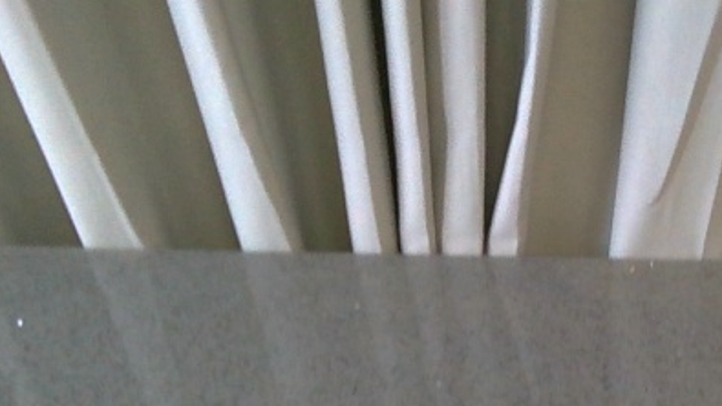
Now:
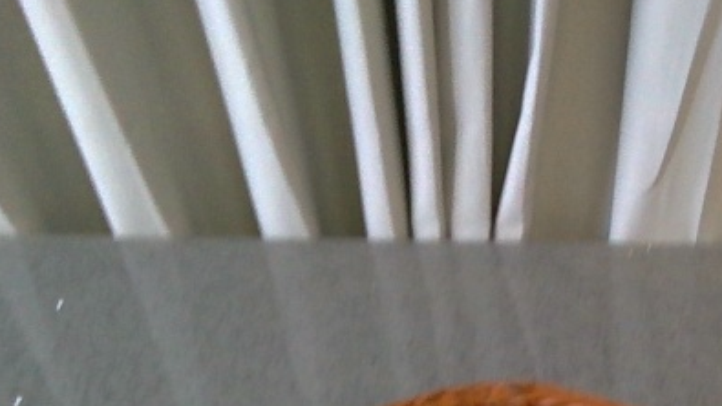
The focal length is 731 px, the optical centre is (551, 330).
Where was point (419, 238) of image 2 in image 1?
[408, 253]
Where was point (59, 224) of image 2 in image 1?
[24, 234]
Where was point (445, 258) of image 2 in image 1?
[434, 275]
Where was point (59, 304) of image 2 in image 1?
[19, 323]
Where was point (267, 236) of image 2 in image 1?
[246, 249]
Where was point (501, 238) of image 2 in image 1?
[495, 253]
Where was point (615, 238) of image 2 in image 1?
[615, 254]
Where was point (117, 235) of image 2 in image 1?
[87, 246]
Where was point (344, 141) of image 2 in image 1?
[328, 149]
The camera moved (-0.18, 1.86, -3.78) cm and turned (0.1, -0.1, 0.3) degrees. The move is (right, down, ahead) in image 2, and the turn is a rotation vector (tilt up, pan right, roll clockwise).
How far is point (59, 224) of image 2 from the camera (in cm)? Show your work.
Same point in image 1: (24, 234)
Lens distortion: too large to triangulate
Estimated depth: about 69.3 cm
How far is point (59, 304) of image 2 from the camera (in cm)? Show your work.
Same point in image 1: (19, 323)
Lens distortion: small
With the camera's turn undone = (19, 323) rotated by (-0.1, 0.1, -0.3) degrees = (21, 327)
Shift in x = 21 - 59 = -38 px
Pixels from centre = 21 - 551 = -530 px
Depth = (focal length * move right - pixels from centre * move ahead) / shift = (731 * (-0.18) - (-530) * (-3.78)) / (-38) = (-131.58 - 2003.4) / (-38) = -2134.98 / (-38) = 56.2 cm
